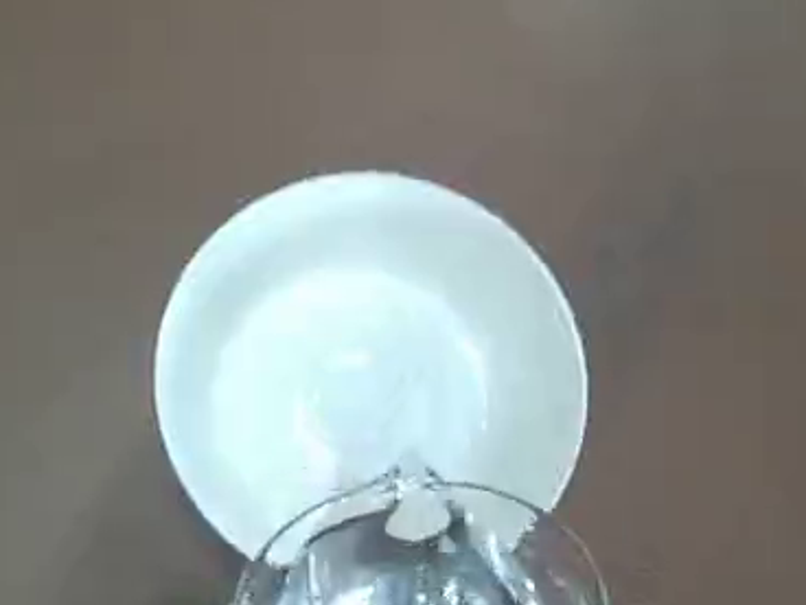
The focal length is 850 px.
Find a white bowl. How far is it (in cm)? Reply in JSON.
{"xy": [362, 325], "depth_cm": 26.8}
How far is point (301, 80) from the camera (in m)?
0.296
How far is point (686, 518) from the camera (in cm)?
29.9
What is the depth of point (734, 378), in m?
0.318
